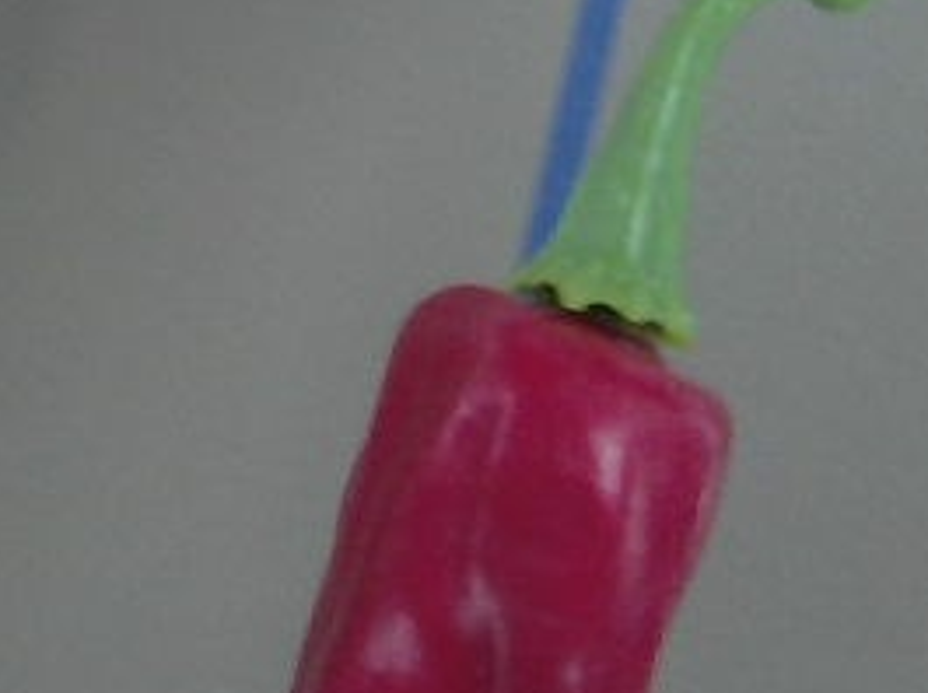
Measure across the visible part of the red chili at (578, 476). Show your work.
Physical size ≈ 3.0 cm
Opposite edges: (373, 423), (712, 512)
Apparent size = sqrt((712 - 373)^2 + (512 - 423)^2) = 350 px
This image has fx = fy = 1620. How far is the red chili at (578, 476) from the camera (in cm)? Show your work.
Distance from the camera = focal length * physical size / apparent size = 1620 * 3.0 / 350 = 13.9 cm
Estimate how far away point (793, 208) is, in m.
0.394
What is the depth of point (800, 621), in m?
0.395
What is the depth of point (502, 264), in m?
0.388
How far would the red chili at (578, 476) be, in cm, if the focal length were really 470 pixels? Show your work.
Distance from the camera = focal length * physical size / apparent size = 470 * 3.0 / 350 = 4.0 cm
